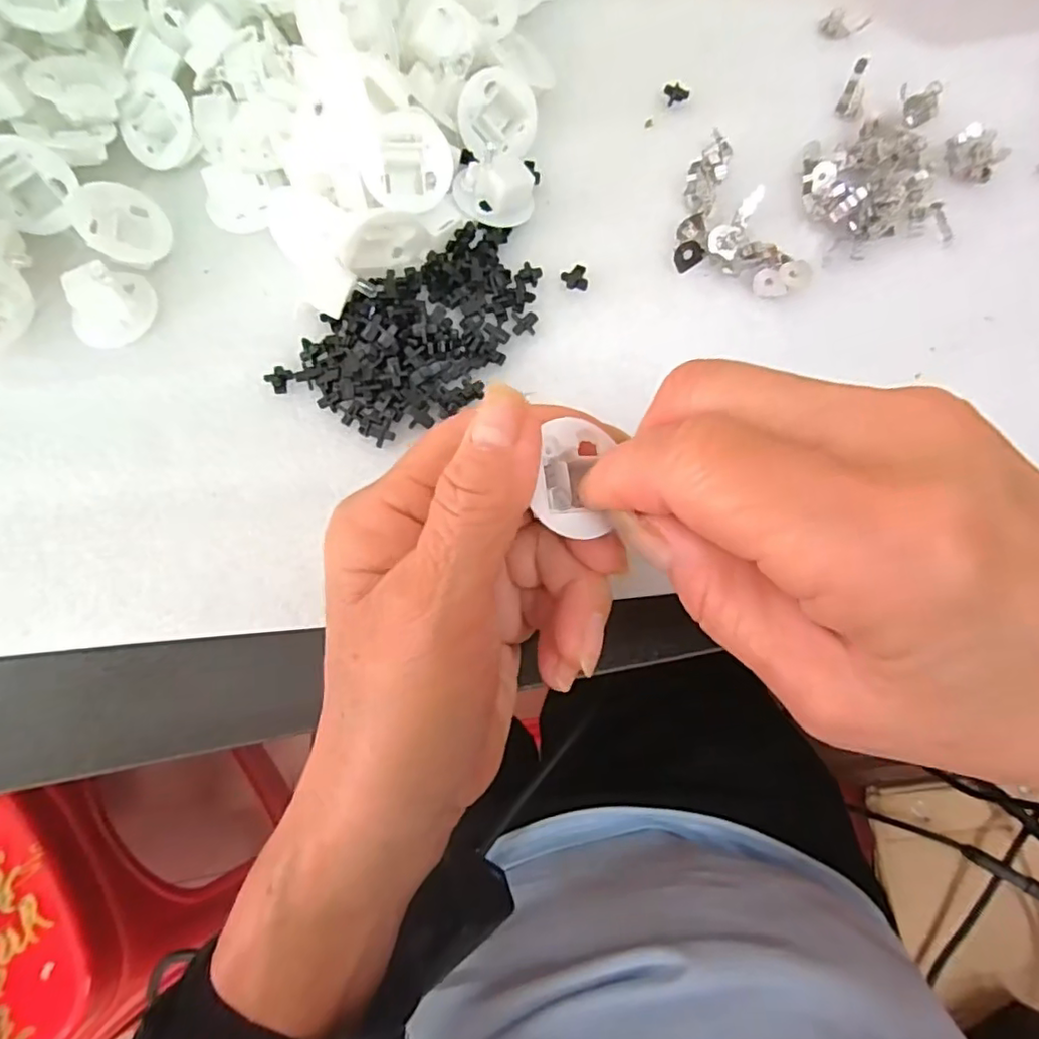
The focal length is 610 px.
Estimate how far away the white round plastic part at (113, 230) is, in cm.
23.8
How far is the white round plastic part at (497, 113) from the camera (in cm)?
24.8
